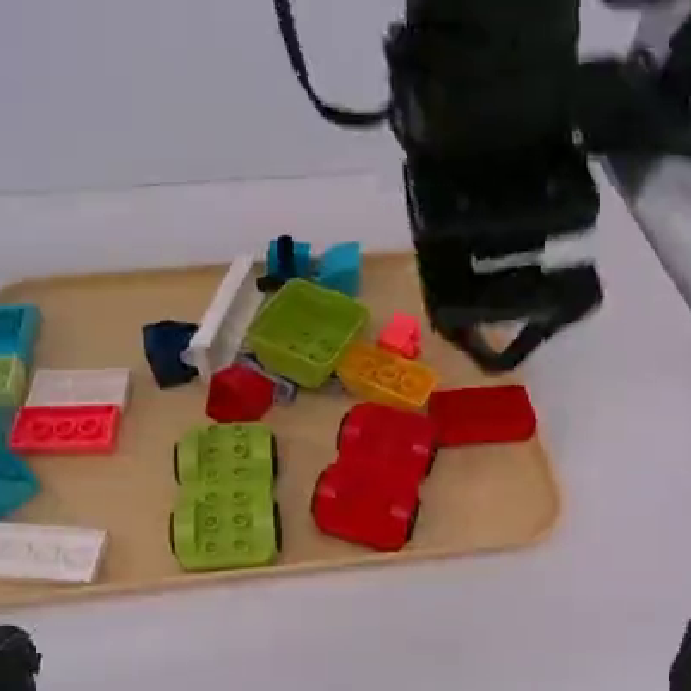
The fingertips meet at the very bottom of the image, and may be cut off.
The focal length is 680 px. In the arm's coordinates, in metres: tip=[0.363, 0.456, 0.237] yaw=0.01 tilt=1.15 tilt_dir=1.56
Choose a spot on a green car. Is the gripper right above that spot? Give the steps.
Green car: pixel (224, 526)
Going straight down, the gripper lands: below the picture
Offset right in the picture ≈ -0.067 m
Offset up in the picture ≈ 0.164 m
Picture right, in the arm's axes = (cos(yaw), sin(yaw)) = (cos(0.01), sin(0.01)) = (1.000, 0.010)
Picture up, in the arm's axes = (-sin(yaw), cos(yaw)) = (-0.010, 1.000)
Move = offset right * picture right + offset up * picture up = -0.067 * (1.000, 0.010) + 0.164 * (-0.010, 1.000) = (-0.069, 0.163) m
Target = tip + move = (0.363, 0.456) + (-0.069, 0.163) = (0.294, 0.619) m
Length of the move = sqrt((-0.069)^2 + 0.163^2) = 0.177 m
Lined up (within 0.02 m)? 0.177 >= 0.02, so no
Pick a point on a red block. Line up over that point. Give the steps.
Red block: pixel (492, 413)
Going straight down, the gripper lands: below the picture
Offset right in the picture ≈ 0.096 m
Offset up in the picture ≈ 0.248 m
Picture right, in the arm's axes = (cos(yaw), sin(yaw)) = (cos(0.01), sin(0.01)) = (1.000, 0.010)
Picture up, in the arm's axes = (-sin(yaw), cos(yaw)) = (-0.010, 1.000)
Move = offset right * picture right + offset up * picture up = 0.096 * (1.000, 0.010) + 0.248 * (-0.010, 1.000) = (0.094, 0.249) m
Target = tip + move = (0.363, 0.456) + (0.094, 0.249) = (0.457, 0.705) m
Length of the move = sqrt(0.094^2 + 0.249^2) = 0.266 m
Lined up already (within 0.02 m)? 0.266 >= 0.02, so no
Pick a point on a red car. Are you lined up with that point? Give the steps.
Red car: pixel (361, 504)
Going straight down, the gripper lands: below the picture
Offset right in the picture ≈ 0.011 m
Offset up in the picture ≈ 0.176 m
Picture right, in the arm's axes = (cos(yaw), sin(yaw)) = (cos(0.01), sin(0.01)) = (1.000, 0.010)
Picture up, in the arm's axes = (-sin(yaw), cos(yaw)) = (-0.010, 1.000)
Move = offset right * picture right + offset up * picture up = 0.011 * (1.000, 0.010) + 0.176 * (-0.010, 1.000) = (0.009, 0.176) m
Target = tip + move = (0.363, 0.456) + (0.009, 0.176) = (0.372, 0.632) m
Length of the move = sqrt(0.009^2 + 0.176^2) = 0.176 m
Lined up (within 0.02 m)? 0.176 >= 0.02, so no
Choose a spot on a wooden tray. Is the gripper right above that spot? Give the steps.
Wooden tray: pixel (492, 495)
Going straight down, the gripper lands: below the picture
Offset right in the picture ≈ 0.094 m
Offset up in the picture ≈ 0.199 m
Picture right, in the arm's axes = (cos(yaw), sin(yaw)) = (cos(0.01), sin(0.01)) = (1.000, 0.010)
Picture up, in the arm's axes = (-sin(yaw), cos(yaw)) = (-0.010, 1.000)
Move = offset right * picture right + offset up * picture up = 0.094 * (1.000, 0.010) + 0.199 * (-0.010, 1.000) = (0.092, 0.200) m
Target = tip + move = (0.363, 0.456) + (0.092, 0.200) = (0.455, 0.656) m
Length of the move = sqrt(0.092^2 + 0.200^2) = 0.220 m
Lined up (within 0.02 m)? 0.220 >= 0.02, so no
